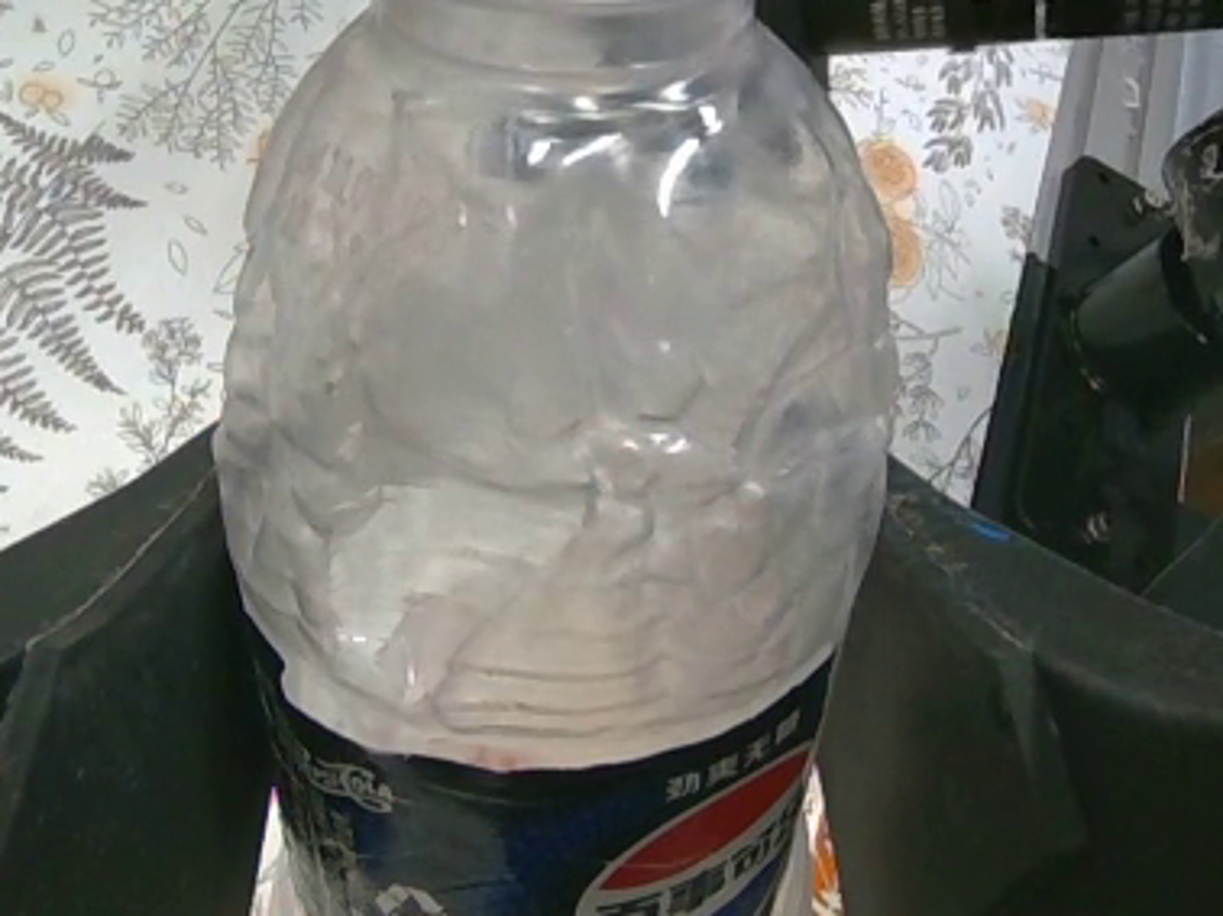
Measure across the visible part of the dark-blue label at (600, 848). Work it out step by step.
True size ≈ 4.3 cm
Endpoints: (288, 836), (789, 856)
Size in pixels = √((789 − 288)² + (856 − 836)²) = 501 px
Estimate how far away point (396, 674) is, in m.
0.089
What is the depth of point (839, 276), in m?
0.091
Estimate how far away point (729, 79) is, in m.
0.086
